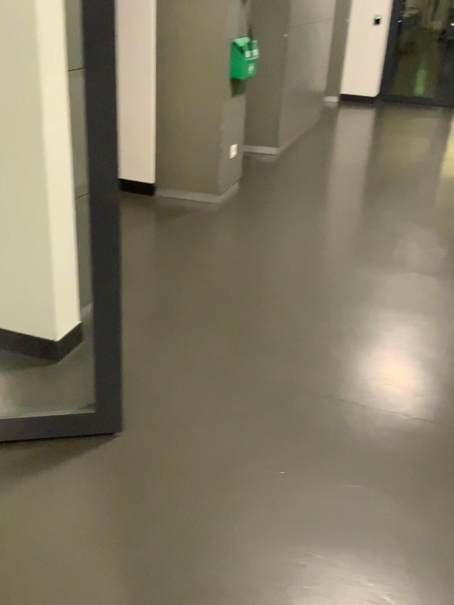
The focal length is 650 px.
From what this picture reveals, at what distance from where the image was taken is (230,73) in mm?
4315

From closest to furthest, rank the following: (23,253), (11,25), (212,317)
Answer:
(11,25)
(23,253)
(212,317)

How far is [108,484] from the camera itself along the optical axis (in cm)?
202

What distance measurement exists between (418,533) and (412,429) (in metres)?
0.49

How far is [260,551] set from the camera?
1.82 metres

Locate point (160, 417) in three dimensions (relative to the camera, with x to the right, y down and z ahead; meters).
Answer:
(-0.24, 0.41, 2.34)

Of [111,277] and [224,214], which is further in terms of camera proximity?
[224,214]

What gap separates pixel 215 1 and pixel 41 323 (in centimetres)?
244

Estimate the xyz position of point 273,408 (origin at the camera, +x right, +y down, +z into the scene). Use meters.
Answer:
(0.17, 0.39, 2.42)

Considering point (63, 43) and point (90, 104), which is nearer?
point (90, 104)

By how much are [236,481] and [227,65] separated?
9.91 ft

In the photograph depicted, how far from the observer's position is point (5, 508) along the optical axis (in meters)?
1.91

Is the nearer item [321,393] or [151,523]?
[151,523]

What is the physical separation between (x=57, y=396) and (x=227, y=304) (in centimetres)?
102

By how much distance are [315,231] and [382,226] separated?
1.58ft

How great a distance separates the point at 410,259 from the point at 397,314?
729 mm

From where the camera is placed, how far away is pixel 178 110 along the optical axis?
428cm

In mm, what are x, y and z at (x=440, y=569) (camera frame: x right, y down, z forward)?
(579, 724, 1804)

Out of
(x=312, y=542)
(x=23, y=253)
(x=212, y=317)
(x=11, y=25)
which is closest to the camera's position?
(x=312, y=542)

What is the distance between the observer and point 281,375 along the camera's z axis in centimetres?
262

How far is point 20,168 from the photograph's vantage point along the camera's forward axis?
229 cm

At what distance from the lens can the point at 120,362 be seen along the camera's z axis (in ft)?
8.53

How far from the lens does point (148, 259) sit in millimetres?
3588
